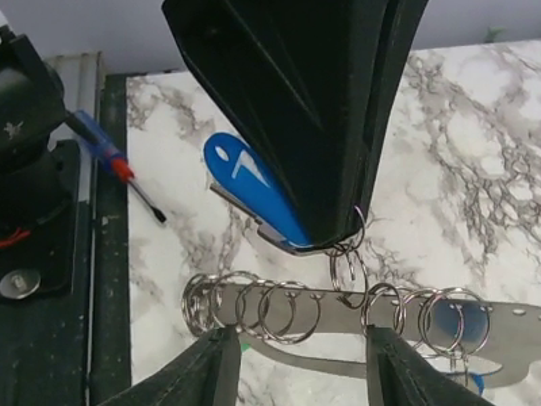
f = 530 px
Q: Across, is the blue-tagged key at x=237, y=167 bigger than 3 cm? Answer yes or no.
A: no
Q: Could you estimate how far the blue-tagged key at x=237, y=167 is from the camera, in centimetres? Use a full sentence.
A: The depth of the blue-tagged key at x=237, y=167 is 16.3 cm.
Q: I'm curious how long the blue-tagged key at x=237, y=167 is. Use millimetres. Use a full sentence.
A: The longest side of the blue-tagged key at x=237, y=167 is approximately 44 mm.
